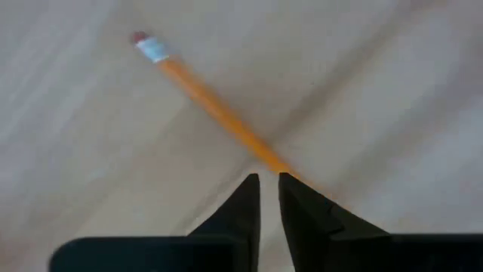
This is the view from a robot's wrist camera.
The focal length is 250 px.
Seen from the gripper's frame, the fingertips reach the orange pencil at pixel (x=219, y=113) by moving 2.4 centimeters left, 2.0 centimeters up and 4.5 centimeters forward.
